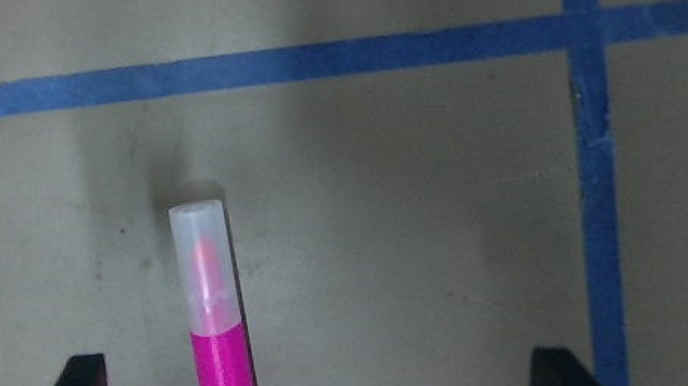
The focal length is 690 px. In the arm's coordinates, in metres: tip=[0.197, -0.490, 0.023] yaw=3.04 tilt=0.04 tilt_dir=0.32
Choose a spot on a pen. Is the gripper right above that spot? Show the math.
Pen: at (223, 353)
Where the gripper would land: (309, 309)
Gap right in the picture ≈ -0.024 m
Gap up in the picture ≈ -0.011 m
Picture right, in the arm's axes = (cos(yaw), sin(yaw)) = (cos(3.04), sin(3.04)) = (-0.995, 0.101)
Picture up, in the arm's axes = (-sin(yaw), cos(yaw)) = (-0.101, -0.995)
Move = gap right × picture right + gap up × picture up = -0.024 × (-0.995, 0.101) + (-0.011) × (-0.101, -0.995) = (0.025, 0.009) m
New position = tip + move = (0.197, -0.490) + (0.025, 0.009) = (0.222, -0.481) m
Length of the move = √(0.025² + 0.009²) = 0.027 m
Lined up (within 0.02 m)? 0.027 ≥ 0.02, so no
